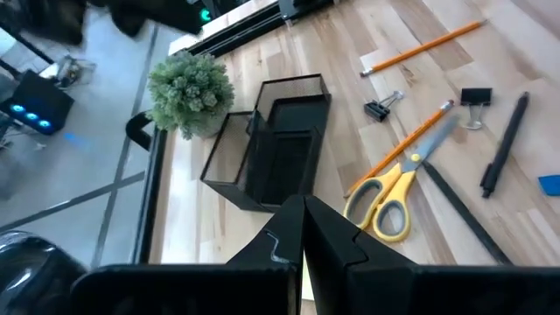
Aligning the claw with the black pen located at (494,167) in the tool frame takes 21.7 cm right and 5.5 cm down.
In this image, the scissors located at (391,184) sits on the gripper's right.
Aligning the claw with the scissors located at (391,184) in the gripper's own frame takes 11.9 cm right and 8.6 cm down.
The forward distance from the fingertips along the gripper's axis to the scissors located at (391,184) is 21.1 cm.
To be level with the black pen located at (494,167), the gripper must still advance 18.4 cm.
